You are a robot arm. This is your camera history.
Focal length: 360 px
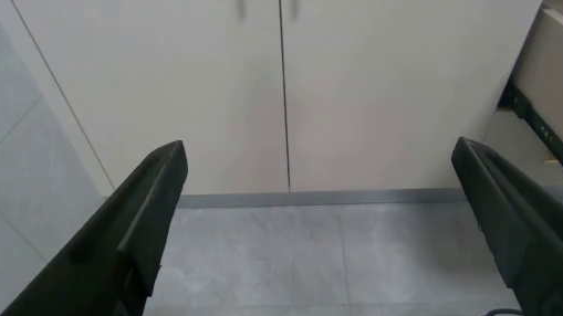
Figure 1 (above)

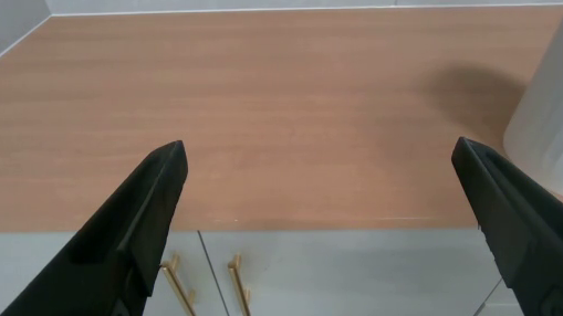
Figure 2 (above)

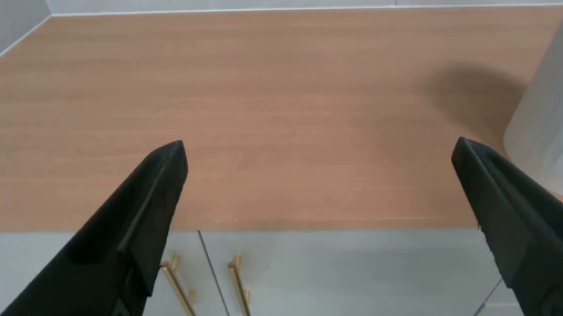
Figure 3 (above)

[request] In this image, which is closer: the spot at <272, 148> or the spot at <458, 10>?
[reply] The spot at <272, 148>
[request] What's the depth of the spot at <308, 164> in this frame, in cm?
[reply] 45.1 cm
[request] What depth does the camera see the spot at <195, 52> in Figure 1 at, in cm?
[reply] 62.9 cm
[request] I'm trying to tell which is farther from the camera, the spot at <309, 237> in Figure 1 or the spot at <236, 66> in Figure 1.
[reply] The spot at <309, 237> in Figure 1
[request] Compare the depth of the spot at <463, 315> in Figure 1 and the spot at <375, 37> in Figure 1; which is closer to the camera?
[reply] The spot at <375, 37> in Figure 1
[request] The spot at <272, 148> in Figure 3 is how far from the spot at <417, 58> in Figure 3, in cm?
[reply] 35.8 cm
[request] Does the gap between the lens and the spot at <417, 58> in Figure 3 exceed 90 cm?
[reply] No
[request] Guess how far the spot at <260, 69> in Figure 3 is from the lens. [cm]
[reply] 63.7 cm
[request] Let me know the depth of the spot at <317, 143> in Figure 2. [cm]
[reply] 48.2 cm
